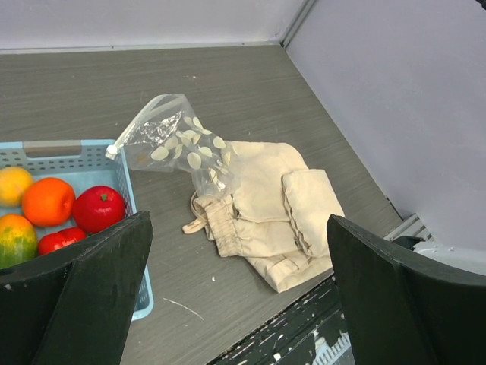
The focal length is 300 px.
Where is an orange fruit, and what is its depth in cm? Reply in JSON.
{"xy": [48, 201], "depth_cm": 44.0}
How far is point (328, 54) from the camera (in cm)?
95.6
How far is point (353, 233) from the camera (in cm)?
11.4
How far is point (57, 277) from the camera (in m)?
0.072
